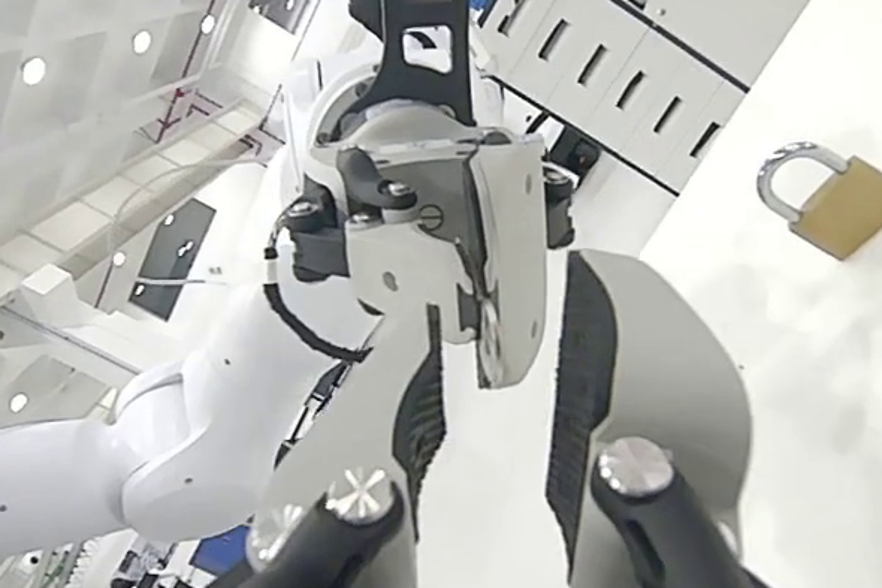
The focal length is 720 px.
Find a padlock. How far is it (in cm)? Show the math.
Location: (857, 198)
Opposite edges: (800, 237), (850, 159)
Size in the image = sqrt((850 - 800)^2 + (237 - 159)^2) = 93 px
Real size: about 4.1 cm
Distance = focal length * real size / size in the image = 720 * 4.1 / 93 = 31.7 cm
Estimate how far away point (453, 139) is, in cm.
24.0
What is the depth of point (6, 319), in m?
4.934
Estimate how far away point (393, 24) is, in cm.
25.7
